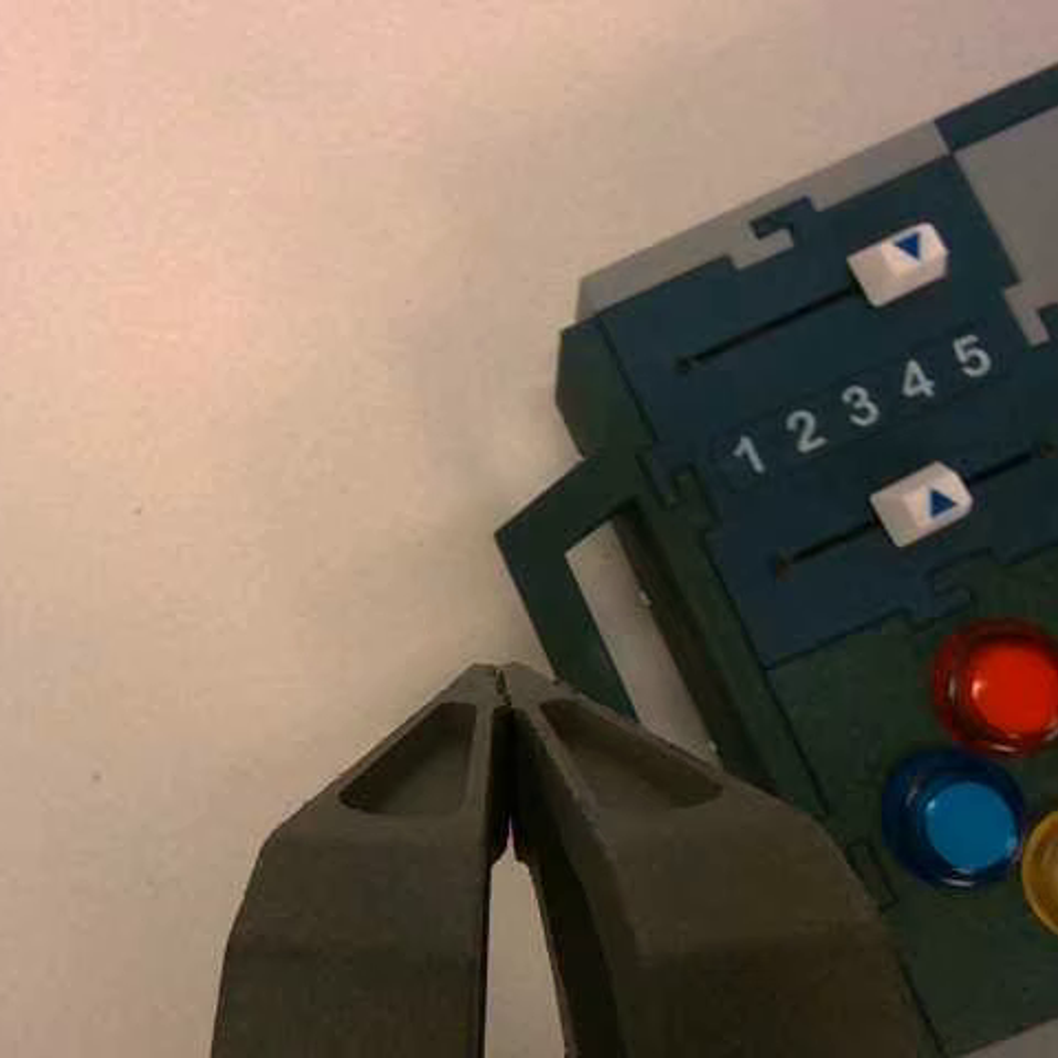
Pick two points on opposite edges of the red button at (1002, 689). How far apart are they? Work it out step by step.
True size ≈ 3.2 cm
Edge pixels: (1002, 618), (1002, 754)
Apparent size = 754 - 618 = 136 px
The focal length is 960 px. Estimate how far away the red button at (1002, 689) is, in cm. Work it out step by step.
Depth = focal length * true size / apparent size = 960 * 3.2 / 136 = 22.6 cm
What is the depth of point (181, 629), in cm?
33.5
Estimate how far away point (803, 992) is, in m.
0.069
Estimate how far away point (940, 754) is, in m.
0.227
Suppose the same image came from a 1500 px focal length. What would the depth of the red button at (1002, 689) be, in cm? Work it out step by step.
Depth = focal length * true size / apparent size = 1500 * 3.2 / 136 = 35.3 cm
